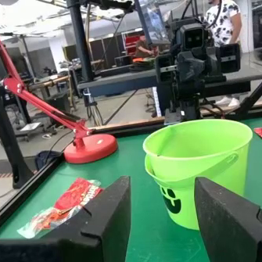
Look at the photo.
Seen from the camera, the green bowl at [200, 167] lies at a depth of 0.286m.
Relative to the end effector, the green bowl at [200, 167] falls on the right.
